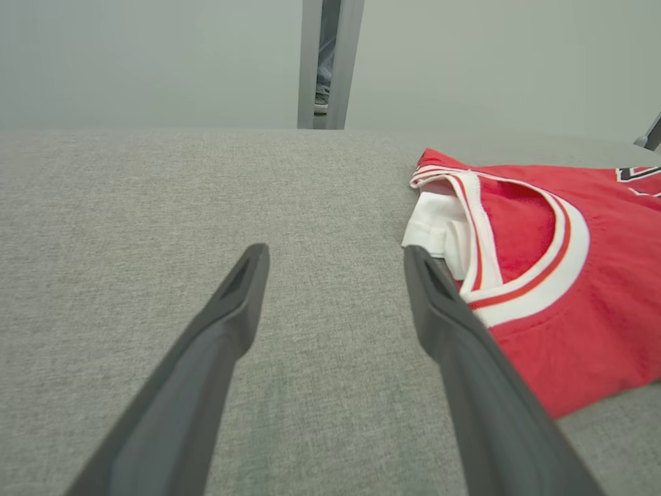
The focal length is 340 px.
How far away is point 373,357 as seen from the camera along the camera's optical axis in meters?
0.153

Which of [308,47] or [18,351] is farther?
[308,47]

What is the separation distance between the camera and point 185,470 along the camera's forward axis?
0.060 meters

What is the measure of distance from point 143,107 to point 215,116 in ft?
0.380

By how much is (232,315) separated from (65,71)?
0.622m

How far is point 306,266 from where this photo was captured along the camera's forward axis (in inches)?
7.37

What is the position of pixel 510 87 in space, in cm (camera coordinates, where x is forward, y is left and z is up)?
(69.5, -38.6, 34.4)

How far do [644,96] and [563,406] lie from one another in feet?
3.546

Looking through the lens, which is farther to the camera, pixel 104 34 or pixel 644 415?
pixel 104 34

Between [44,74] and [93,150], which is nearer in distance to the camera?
[93,150]

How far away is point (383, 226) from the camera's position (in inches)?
8.73

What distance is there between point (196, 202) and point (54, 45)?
1.545 feet

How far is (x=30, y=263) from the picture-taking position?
167 mm

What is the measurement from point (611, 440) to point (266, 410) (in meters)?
0.146

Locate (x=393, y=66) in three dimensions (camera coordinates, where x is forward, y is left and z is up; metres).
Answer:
(0.607, -0.119, 0.339)

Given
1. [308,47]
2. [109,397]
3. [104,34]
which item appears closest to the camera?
[109,397]

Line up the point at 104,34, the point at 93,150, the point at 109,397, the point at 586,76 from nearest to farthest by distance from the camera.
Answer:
1. the point at 109,397
2. the point at 93,150
3. the point at 104,34
4. the point at 586,76

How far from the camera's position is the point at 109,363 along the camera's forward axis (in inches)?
5.38

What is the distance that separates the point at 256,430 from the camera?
127 mm

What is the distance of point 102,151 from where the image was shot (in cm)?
26.5

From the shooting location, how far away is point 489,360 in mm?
68

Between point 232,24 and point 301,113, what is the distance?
7.30 inches

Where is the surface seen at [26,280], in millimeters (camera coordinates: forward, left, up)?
(160, 150, -16)
